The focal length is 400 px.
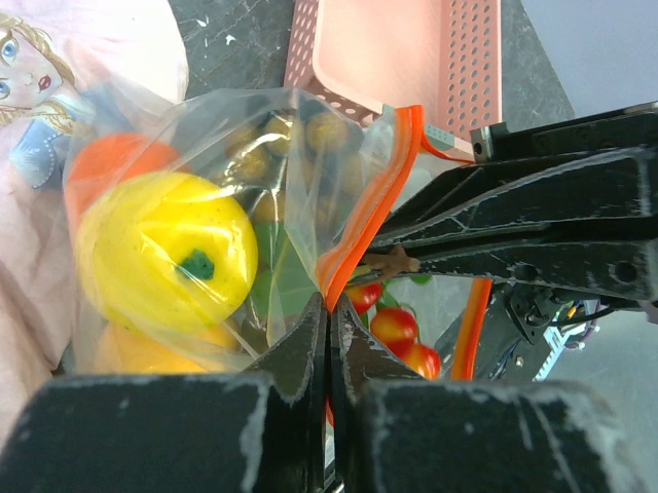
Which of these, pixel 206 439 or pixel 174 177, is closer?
pixel 206 439

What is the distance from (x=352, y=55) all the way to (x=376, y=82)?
3.7 centimetres

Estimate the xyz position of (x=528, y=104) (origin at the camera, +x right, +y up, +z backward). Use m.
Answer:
(0.283, 0.207, -0.582)

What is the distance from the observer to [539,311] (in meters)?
0.49

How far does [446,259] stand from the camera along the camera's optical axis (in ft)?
0.55

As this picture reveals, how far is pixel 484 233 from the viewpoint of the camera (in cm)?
15.9

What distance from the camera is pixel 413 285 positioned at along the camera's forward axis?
1.356 feet

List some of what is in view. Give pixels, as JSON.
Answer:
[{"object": "clear orange-zipped plastic bag", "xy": [308, 133]}]

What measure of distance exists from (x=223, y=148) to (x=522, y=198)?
0.494ft

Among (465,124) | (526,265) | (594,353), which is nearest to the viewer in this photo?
(526,265)

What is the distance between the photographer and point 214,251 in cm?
19.1

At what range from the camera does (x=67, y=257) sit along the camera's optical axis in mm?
246

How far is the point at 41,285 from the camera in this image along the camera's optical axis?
0.23m

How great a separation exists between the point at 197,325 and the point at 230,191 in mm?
69

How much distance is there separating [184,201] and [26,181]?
10.6 centimetres

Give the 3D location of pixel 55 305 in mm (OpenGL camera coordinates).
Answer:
(-170, -36, -241)

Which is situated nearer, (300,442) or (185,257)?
(300,442)

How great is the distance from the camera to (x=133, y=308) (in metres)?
0.18
